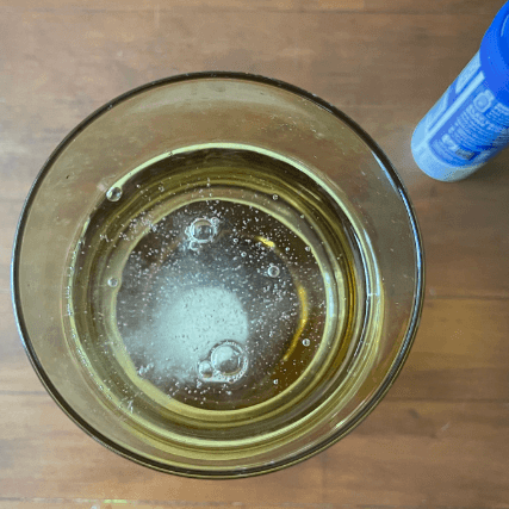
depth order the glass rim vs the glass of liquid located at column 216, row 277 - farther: the glass of liquid
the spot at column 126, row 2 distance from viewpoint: 18.9 cm
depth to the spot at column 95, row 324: 17.2 cm
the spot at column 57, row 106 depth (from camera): 18.7 cm
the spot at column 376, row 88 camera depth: 18.5 cm
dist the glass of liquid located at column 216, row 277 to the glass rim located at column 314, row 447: 4.8 cm
